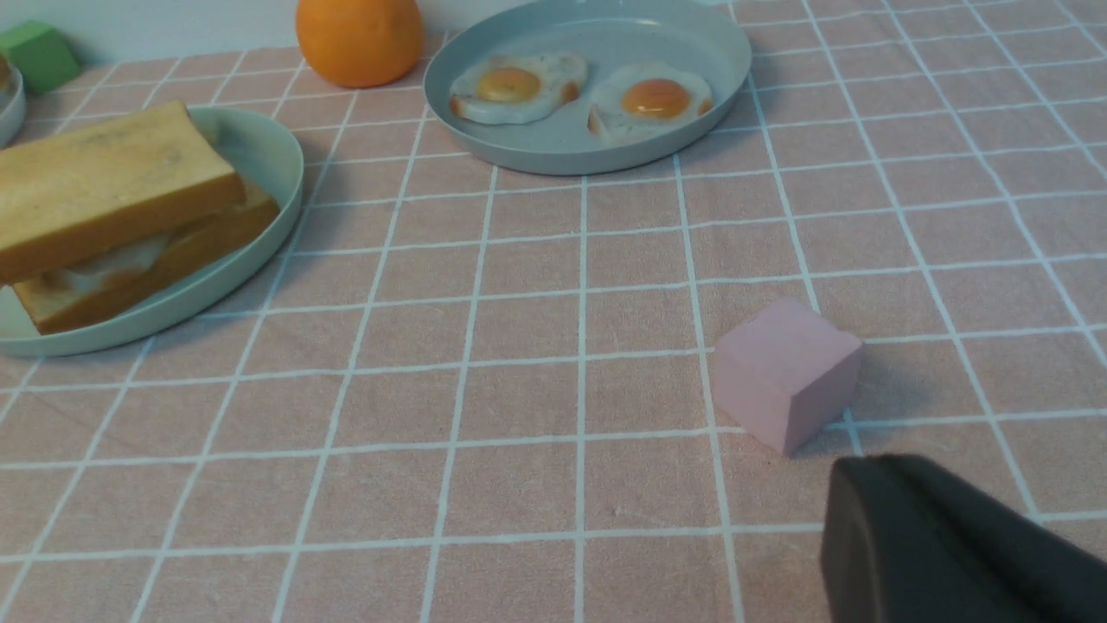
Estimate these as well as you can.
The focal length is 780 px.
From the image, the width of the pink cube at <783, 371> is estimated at 1.9 inches.
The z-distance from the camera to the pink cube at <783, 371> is 9.9 inches.
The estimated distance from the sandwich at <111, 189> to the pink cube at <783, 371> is 11.9 inches.
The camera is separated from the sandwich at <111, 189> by 13.9 inches.
